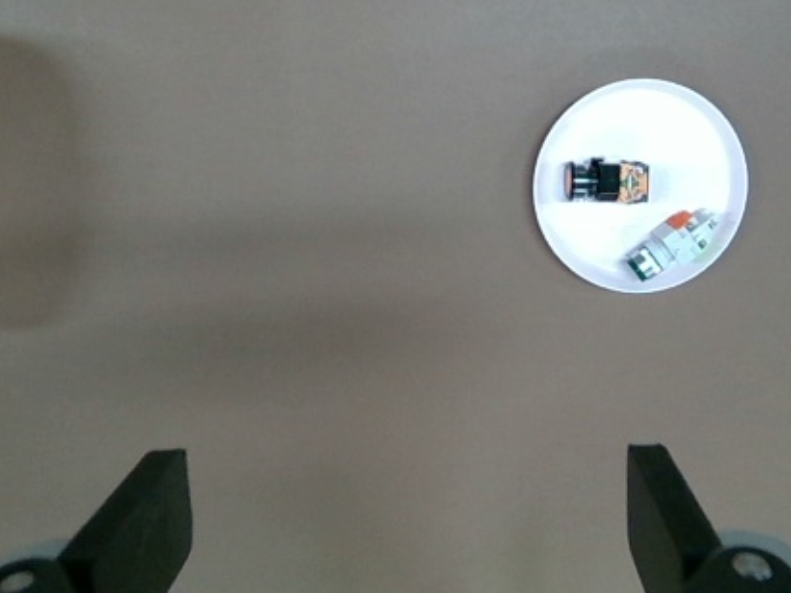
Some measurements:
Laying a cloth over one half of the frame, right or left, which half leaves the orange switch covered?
right
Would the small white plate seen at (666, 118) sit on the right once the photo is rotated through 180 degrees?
no
